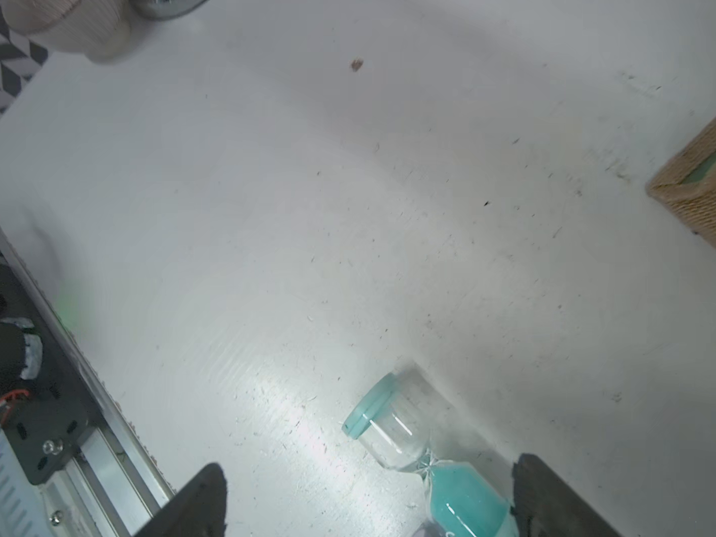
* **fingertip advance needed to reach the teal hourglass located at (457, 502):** 51 mm.
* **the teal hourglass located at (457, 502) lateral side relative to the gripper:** Right.
